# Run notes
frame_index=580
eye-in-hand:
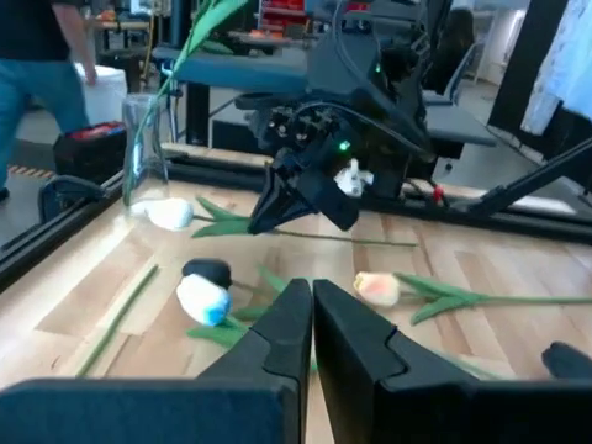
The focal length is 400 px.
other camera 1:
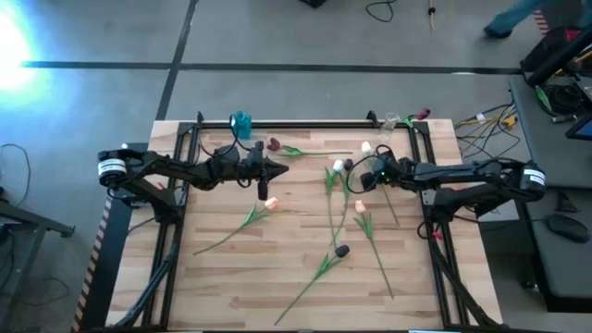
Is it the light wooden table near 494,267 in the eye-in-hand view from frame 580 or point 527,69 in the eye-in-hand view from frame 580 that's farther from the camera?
point 527,69 in the eye-in-hand view from frame 580
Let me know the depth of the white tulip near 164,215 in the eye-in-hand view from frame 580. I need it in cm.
47.4 cm
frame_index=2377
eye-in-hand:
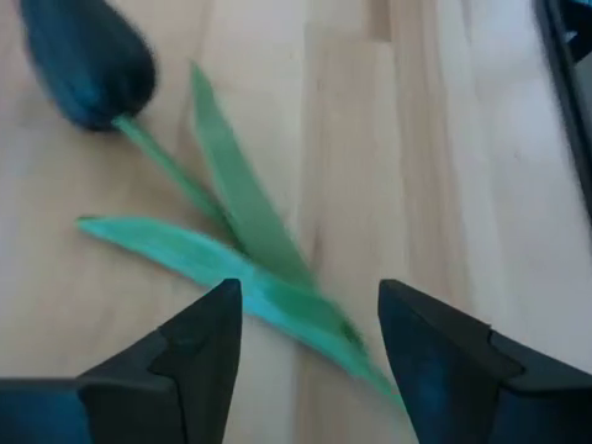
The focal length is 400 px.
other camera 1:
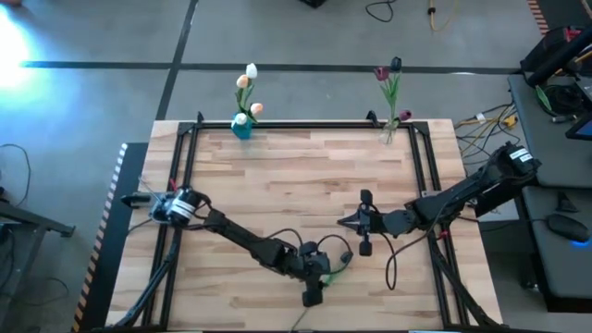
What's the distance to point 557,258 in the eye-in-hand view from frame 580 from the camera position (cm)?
54.7 cm
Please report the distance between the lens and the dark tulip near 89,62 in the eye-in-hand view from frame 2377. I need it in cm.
12.0 cm
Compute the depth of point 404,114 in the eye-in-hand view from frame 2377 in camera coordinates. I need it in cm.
17.3 cm
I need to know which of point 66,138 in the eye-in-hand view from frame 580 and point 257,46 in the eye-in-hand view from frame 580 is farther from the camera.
point 66,138 in the eye-in-hand view from frame 580
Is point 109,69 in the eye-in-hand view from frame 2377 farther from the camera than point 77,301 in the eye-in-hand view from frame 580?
no
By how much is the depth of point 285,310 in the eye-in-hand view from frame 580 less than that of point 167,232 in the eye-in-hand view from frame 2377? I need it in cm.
3.7 cm
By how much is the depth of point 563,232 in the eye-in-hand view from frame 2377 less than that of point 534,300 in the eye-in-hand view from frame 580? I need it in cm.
26.7 cm
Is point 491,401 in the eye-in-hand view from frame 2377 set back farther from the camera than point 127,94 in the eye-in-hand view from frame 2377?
no
